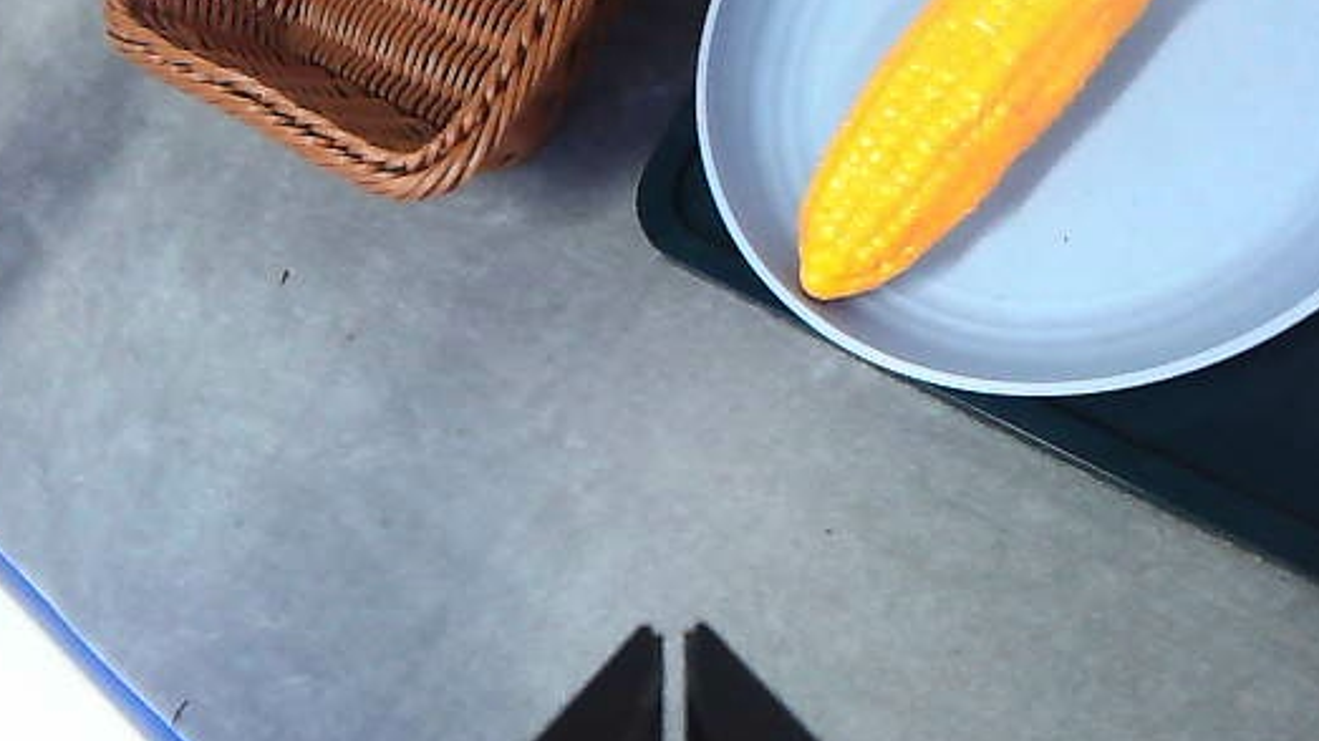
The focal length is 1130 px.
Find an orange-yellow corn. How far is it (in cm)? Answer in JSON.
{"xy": [999, 51], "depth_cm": 27.9}
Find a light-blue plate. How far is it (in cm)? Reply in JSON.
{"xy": [1254, 190], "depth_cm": 28.7}
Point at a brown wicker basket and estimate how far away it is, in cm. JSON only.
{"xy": [424, 11], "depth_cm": 41.1}
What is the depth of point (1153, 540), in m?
0.282
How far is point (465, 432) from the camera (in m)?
0.370
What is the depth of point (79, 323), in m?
0.457
